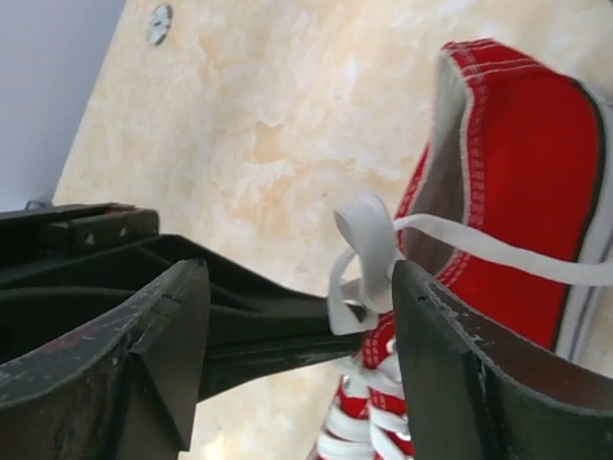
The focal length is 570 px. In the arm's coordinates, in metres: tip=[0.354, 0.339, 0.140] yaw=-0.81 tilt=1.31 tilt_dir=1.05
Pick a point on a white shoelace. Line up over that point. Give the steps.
White shoelace: pixel (354, 439)
Spot straight below the gripper: (372, 283)
Offset right in the picture ≈ -0.044 m
Offset up in the picture ≈ -0.049 m
Picture right, in the arm's axes = (cos(yaw), sin(yaw)) = (cos(-0.81), sin(-0.81)) = (0.689, -0.724)
Picture up, in the arm's axes = (-sin(yaw), cos(yaw)) = (0.724, 0.689)
Move = offset right × picture right + offset up × picture up = -0.044 × (0.689, -0.724) + (-0.049) × (0.724, 0.689) = (-0.066, -0.002) m
Goal = tip + move = (0.354, 0.339) + (-0.066, -0.002) = (0.288, 0.337) m
Distance to move = √((-0.066)² + (-0.002)²) = 0.066 m
Lined up before moving (within 0.02 m)? 0.066 ≥ 0.02, so no
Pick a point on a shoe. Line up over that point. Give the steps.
Shoe: pixel (523, 196)
Spot straight below the gripper: (372, 283)
Offset right in the picture ≈ 0.032 m
Offset up in the picture ≈ 0.029 m
Picture right, in the arm's axes = (cos(yaw), sin(yaw)) = (cos(-0.81), sin(-0.81)) = (0.689, -0.724)
Picture up, in the arm's axes = (-sin(yaw), cos(yaw)) = (0.724, 0.689)
Move = offset right × picture right + offset up × picture up = 0.032 × (0.689, -0.724) + 0.029 × (0.724, 0.689) = (0.043, -0.003) m
Goal = tip + move = (0.354, 0.339) + (0.043, -0.003) = (0.397, 0.336) m
Distance to move = √(0.043² + (-0.003)²) = 0.043 m
Lined up before moving (within 0.02 m)? 0.043 ≥ 0.02, so no
